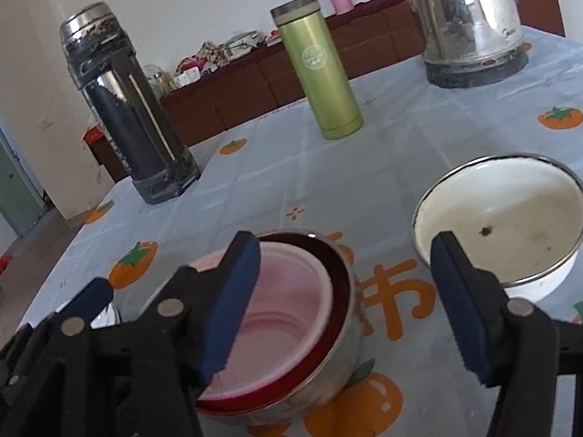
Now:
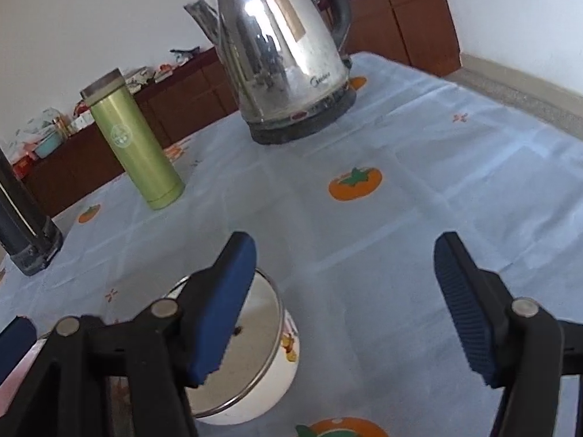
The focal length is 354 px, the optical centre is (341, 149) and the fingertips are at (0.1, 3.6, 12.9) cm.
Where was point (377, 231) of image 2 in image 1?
out of view
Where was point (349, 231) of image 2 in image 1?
[571, 151]
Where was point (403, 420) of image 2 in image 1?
out of view
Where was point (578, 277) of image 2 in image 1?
out of view
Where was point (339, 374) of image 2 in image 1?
out of view
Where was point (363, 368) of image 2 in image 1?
out of view
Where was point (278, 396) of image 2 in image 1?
[562, 278]
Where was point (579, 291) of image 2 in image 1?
out of view
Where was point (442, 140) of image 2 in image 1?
out of view
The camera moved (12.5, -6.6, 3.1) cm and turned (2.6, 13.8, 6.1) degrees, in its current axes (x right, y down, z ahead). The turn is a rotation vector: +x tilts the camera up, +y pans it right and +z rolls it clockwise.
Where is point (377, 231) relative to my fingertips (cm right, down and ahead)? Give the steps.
Same point in image 1: out of view, so can't triangulate
Estimated depth ≈ 25.9 cm
Right of the camera = (x − centre x) × depth ÷ focal length = (377 − 341) × 25.9 ÷ 354 = 2.6 cm
Down from the camera = (y − centre y) × depth ÷ focal length = (231 − 149) × 25.9 ÷ 354 = 6.0 cm
From the fingertips = (right, down, depth) − fingertips = (2.6, 6.0, 25.9) − (0.1, 3.6, 12.9) = (2.5, 2.4, 13.0) cm
Between the fingers? no
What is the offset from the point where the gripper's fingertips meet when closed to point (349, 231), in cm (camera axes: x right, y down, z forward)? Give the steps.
Same point in image 1: (571, 151)
Lens distortion: too large to triangulate
Estimated depth ≈ 26.9 cm
Right of the camera ≈ 0.6 cm
Down from the camera ≈ 6.4 cm
From the fingertips = (right, down, depth) − fingertips = (0.6, 6.4, 26.9) − (0.1, 3.6, 12.9) = (0.5, 2.8, 14.0) cm
Between the fingers? no
